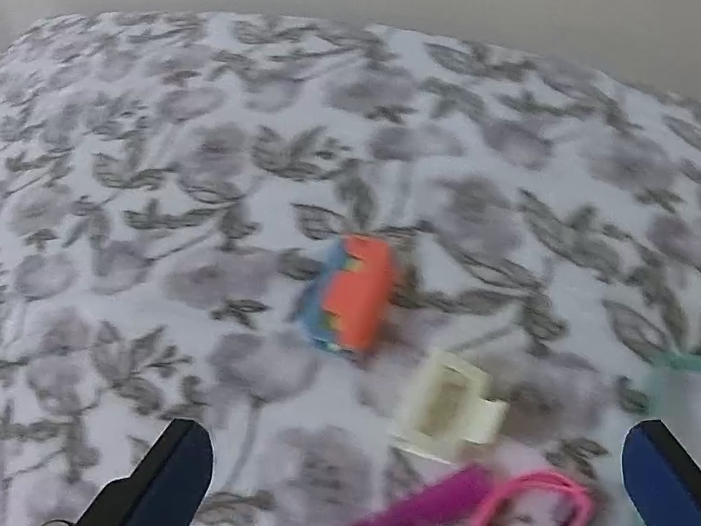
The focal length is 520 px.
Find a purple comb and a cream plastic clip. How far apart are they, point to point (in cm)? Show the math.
Purple comb: pixel (417, 512), depth ≈ 24.2 cm
Cream plastic clip: pixel (448, 406), depth ≈ 25.6 cm
Offset in the image plane ≈ 5.5 cm
Depth offset = 25.6 − 24.2 = 1.4 cm
Distance = √(offset in the image plane² + depth offset²) = √(5.5² + 1.4²) = 5.7 cm
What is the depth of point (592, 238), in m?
0.323
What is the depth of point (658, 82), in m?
0.419
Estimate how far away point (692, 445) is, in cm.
25.4
